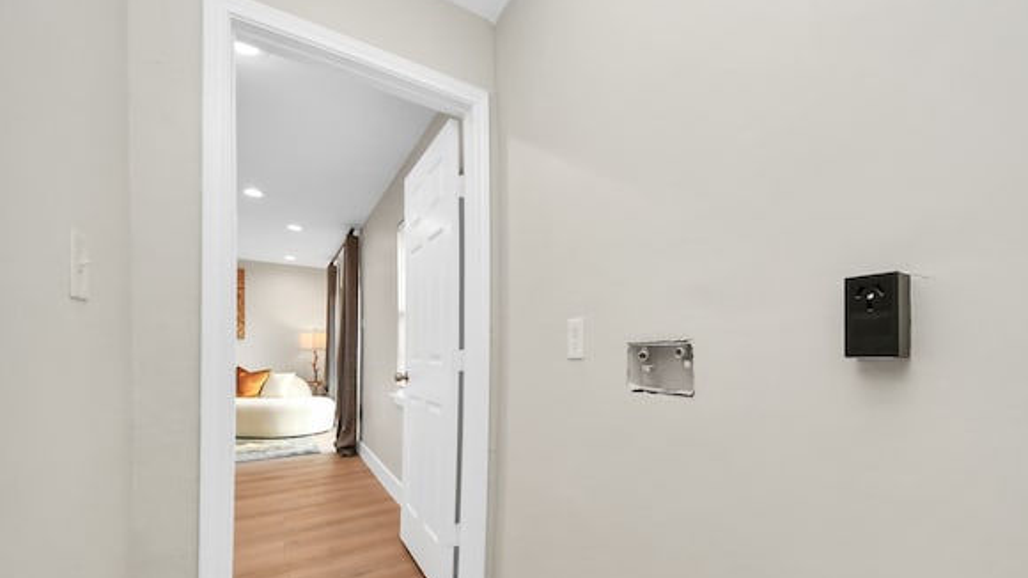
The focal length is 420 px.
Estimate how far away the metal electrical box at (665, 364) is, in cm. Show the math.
Edges: (626, 368), (693, 368)
Real size ~ 16.5 cm
Size in the image = 693 - 626 = 67 px
Depth = focal length * real size / size in the image = 420 * 16.5 / 67 = 103.4 cm
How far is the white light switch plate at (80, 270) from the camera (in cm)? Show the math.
Edges: (80, 232), (78, 301)
Real size ~ 13.9 cm
Size in the image = sqrt((80 - 78)**2 + (301 - 232)**2) = 69 px
Depth = focal length * real size / size in the image = 420 * 13.9 / 69 = 84.6 cm
